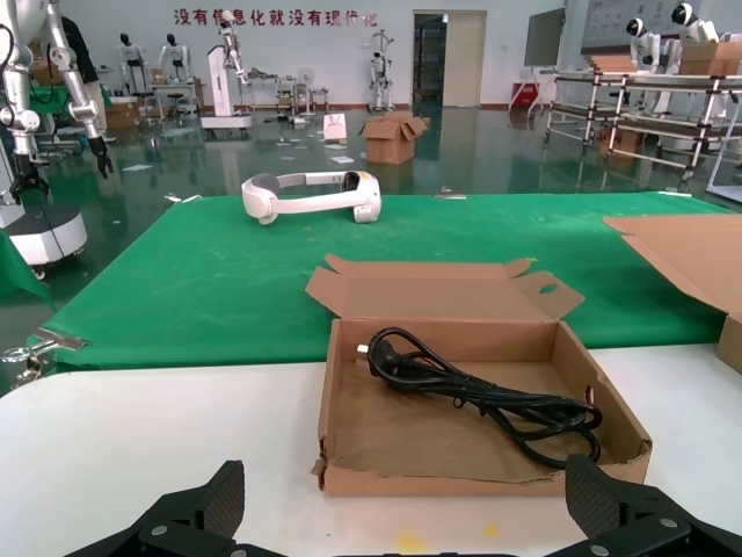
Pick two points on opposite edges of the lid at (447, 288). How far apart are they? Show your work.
Physical span ≈ 33.0 cm
Opposite edges: (307, 285), (575, 292)
Span in pixels = √((575 − 307)² + (292 − 285)²) = 268 px
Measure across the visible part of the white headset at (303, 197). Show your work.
Physical span ≈ 26.2 cm
Opposite edges: (244, 199), (380, 196)
Span in pixels = √((380 − 244)² + (199 − 196)²) = 136 px
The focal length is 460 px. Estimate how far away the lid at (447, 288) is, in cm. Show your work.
Distance = focal length × physical span / span in pixels = 460 × 33.0 / 268 = 56.6 cm
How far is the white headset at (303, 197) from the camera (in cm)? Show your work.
Distance = focal length × physical span / span in pixels = 460 × 26.2 / 136 = 88.6 cm
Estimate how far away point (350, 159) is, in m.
4.492
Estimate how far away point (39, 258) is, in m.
2.155
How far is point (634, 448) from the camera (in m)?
0.319
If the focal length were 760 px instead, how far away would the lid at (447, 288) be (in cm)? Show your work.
Distance = focal length × physical span / span in pixels = 760 × 33.0 / 268 = 93.6 cm
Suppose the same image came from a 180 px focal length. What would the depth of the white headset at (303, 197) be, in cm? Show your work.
Distance = focal length × physical span / span in pixels = 180 × 26.2 / 136 = 34.7 cm
